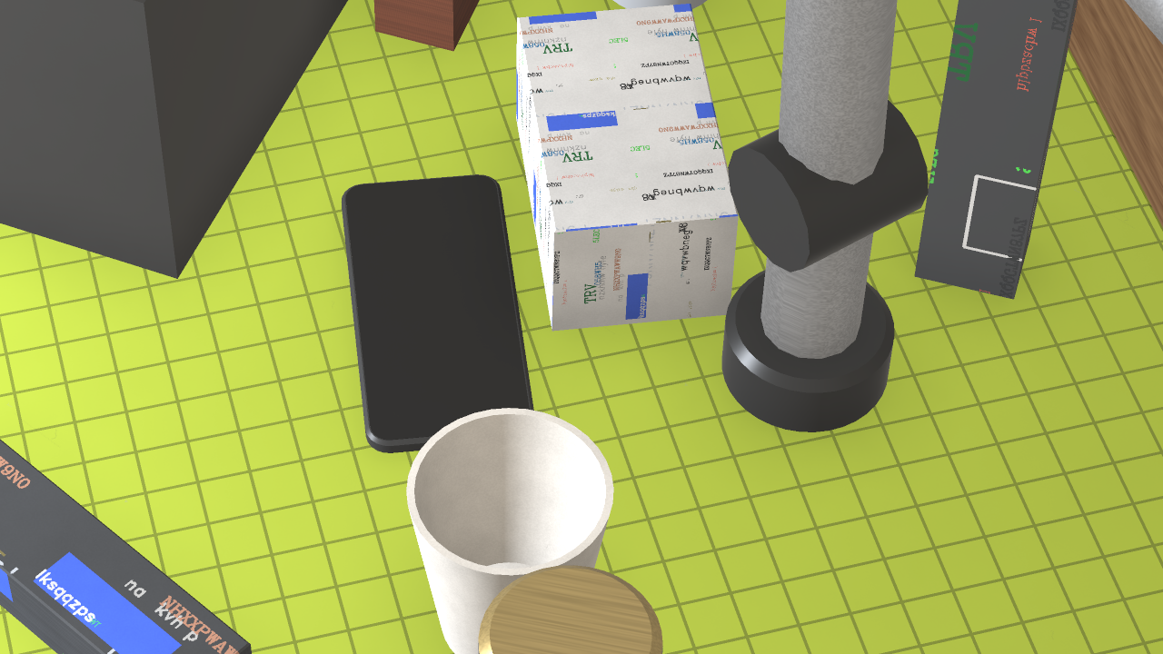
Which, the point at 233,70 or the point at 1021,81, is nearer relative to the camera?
the point at 1021,81

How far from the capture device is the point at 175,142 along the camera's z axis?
132.0 centimetres

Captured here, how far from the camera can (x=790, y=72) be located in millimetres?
1193

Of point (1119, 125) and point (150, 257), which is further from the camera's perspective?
point (1119, 125)

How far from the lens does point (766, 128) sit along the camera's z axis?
1.437m

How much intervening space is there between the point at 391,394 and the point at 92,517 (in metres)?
0.145

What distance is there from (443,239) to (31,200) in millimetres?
182

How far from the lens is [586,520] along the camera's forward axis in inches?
48.33

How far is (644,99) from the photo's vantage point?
135.5cm

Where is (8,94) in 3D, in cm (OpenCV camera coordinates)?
(-24.2, -9.8, 131.8)

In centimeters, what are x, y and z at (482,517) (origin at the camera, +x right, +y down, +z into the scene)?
(-4.0, 7.6, 125.3)

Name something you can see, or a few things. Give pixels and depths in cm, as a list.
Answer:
- box (624,167): 132.9 cm

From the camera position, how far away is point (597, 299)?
4.409ft

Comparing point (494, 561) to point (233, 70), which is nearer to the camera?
point (494, 561)

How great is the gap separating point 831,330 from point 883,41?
162 millimetres

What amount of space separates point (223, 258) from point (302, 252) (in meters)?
0.035

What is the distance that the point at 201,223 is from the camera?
1.380 metres

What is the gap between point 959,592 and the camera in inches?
50.18
